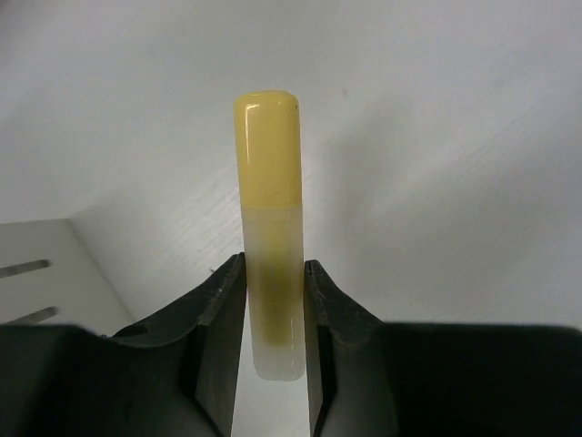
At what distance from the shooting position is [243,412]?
24.0cm

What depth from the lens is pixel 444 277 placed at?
202mm

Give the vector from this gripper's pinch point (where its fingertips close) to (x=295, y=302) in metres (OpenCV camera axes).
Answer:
(0.008, 0.014, -0.011)

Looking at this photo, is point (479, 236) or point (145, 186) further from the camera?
point (145, 186)

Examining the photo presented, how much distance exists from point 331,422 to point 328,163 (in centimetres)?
15.9

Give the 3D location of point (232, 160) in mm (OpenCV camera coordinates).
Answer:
(-34, -39, 219)

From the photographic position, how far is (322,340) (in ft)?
0.22

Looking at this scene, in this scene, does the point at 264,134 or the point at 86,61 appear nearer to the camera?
the point at 264,134

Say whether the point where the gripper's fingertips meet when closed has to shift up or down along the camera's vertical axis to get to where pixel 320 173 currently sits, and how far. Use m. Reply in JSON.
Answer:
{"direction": "up", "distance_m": 0.047}

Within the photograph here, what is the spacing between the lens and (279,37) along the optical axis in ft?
0.67

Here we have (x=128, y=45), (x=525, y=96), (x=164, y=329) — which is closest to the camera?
(x=164, y=329)

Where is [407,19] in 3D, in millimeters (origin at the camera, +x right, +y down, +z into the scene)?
(65, -110, 190)

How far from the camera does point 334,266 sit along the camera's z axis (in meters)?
0.21

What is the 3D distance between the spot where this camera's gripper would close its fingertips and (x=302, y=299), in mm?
20

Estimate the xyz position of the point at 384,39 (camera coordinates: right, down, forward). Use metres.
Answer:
(0.053, -0.101, 0.193)

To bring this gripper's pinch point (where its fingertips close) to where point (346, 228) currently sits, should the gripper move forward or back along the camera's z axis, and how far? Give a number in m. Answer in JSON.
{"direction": "forward", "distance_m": 0.061}

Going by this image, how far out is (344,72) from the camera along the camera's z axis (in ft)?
0.66

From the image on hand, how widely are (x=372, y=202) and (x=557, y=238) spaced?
9.9 centimetres

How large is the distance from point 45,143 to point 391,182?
0.767 feet

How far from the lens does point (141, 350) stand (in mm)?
43

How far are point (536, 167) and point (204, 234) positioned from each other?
0.19 meters

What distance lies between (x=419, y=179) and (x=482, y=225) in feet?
0.14

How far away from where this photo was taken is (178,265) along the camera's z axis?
23.6 centimetres

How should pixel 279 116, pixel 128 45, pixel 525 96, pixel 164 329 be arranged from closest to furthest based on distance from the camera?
1. pixel 164 329
2. pixel 279 116
3. pixel 525 96
4. pixel 128 45

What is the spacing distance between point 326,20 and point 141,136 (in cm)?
13.3

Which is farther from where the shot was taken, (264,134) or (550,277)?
(550,277)

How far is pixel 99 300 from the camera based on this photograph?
9.29 inches
